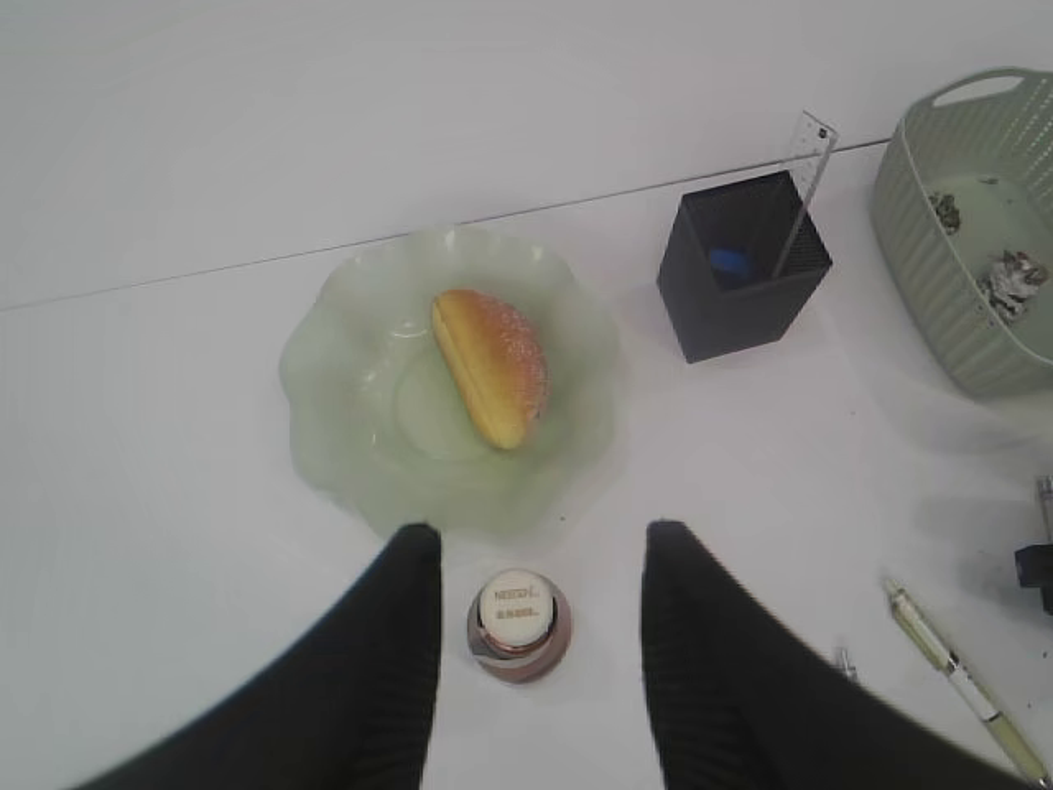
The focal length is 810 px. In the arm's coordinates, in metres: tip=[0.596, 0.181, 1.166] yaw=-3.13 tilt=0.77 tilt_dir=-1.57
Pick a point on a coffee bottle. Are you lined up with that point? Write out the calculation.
Coffee bottle: pixel (519, 618)
Spot straight below the gripper: (528, 675)
Error right in the image: about -0.005 m
Error up in the image: about 0.020 m
Image right, in the arm's axes = (cos(yaw), sin(yaw)) = (cos(-3.13), sin(-3.13)) = (-1.000, -0.012)
Image up, in the arm's axes = (-sin(yaw), cos(yaw)) = (0.012, -1.000)
Move = error right * image right + error up * image up = -0.005 * (-1.000, -0.012) + 0.020 * (0.012, -1.000) = (0.005, -0.020) m
Goal = tip + move = (0.596, 0.181) + (0.005, -0.020) = (0.601, 0.161) m
Length of the move = sqrt(0.005^2 + (-0.020)^2) = 0.021 m
Lined up (within 0.02 m)? 0.021 >= 0.02, so no
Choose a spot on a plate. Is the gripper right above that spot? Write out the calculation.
Plate: pixel (331, 397)
Spot straight below the gripper: (528, 675)
Error right in the image: about -0.129 m
Error up in the image: about 0.170 m
Image right, in the arm's axes = (cos(yaw), sin(yaw)) = (cos(-3.13), sin(-3.13)) = (-1.000, -0.012)
Image up, in the arm's axes = (-sin(yaw), cos(yaw)) = (0.012, -1.000)
Move = error right * image right + error up * image up = -0.129 * (-1.000, -0.012) + 0.170 * (0.012, -1.000) = (0.131, -0.168) m
Goal = tip + move = (0.596, 0.181) + (0.131, -0.168) = (0.727, 0.013) m
Length of the move = sqrt(0.131^2 + (-0.168)^2) = 0.213 m
Lined up (within 0.02 m)? 0.213 >= 0.02, so no
